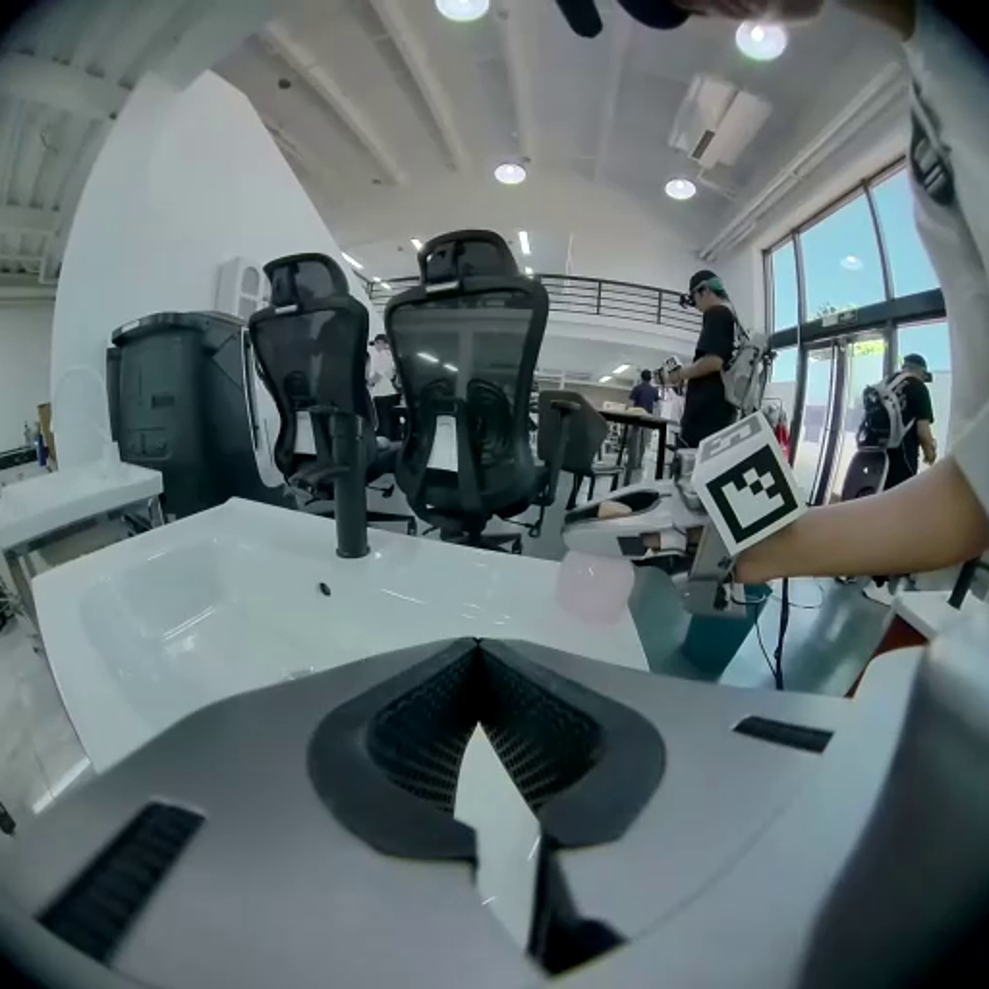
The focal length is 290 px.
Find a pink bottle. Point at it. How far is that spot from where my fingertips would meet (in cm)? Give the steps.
Where the fingertips would meet: pixel (505, 628), depth ≈ 11.0 cm
Pink bottle: pixel (595, 582), depth ≈ 25.6 cm
Ahead = object depth − fingertip depth = 25.6 − 11.0 = 14.6 cm
Right of the fingertips ≈ 9.5 cm
Down from the fingertips ≈ 2.9 cm
Straight-line distance = √(ahead² + right² + down²) = √(14.6² + 9.5² + 2.9²) = 17.7 cm
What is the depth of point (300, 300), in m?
0.725
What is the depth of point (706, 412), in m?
1.226
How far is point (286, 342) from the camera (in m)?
0.819
